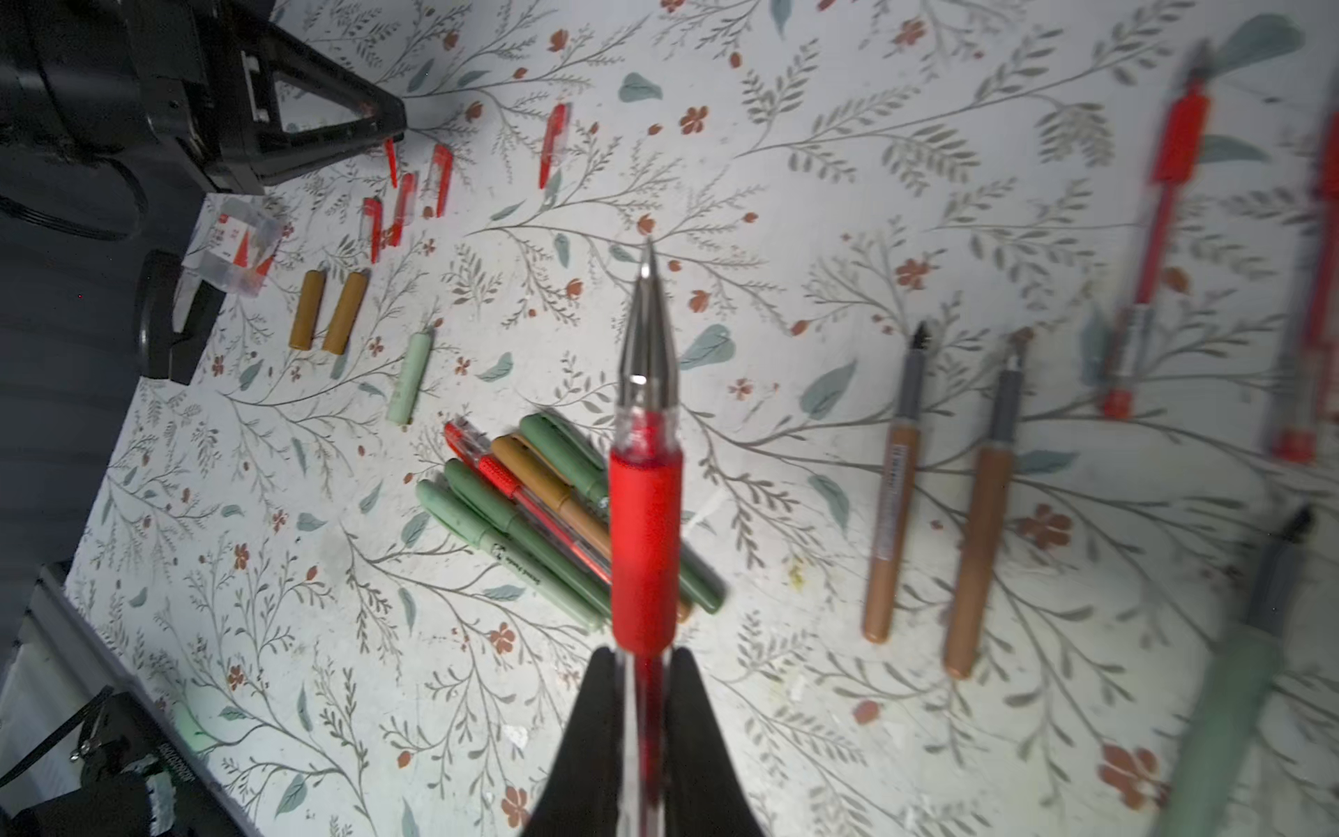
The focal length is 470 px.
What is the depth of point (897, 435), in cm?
18.8
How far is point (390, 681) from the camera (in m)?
0.278
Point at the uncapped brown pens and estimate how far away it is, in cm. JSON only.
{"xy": [981, 538], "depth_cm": 17.3}
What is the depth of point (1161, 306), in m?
0.171
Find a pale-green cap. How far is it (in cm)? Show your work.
Location: (409, 377)
Opposite edges: (395, 423), (422, 333)
Span in the image = sqrt((422 - 395)^2 + (423 - 333)^2) = 94 px
Physical span: about 5.7 cm
Depth = focal length * physical span / span in the image = 470 * 5.7 / 94 = 28.5 cm
